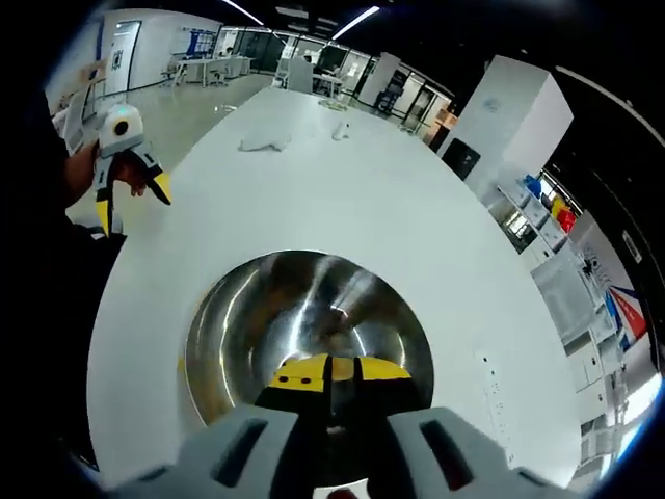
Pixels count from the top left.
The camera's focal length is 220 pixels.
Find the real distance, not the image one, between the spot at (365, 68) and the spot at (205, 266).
7.4 meters
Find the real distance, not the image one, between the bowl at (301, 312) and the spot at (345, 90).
7.4 meters
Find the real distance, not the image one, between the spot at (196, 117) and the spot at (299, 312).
4.0 meters
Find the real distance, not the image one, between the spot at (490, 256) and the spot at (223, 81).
7.1 meters
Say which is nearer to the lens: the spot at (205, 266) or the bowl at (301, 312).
The bowl at (301, 312)
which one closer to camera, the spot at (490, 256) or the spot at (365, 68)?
The spot at (490, 256)
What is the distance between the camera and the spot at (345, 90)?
5.6 meters
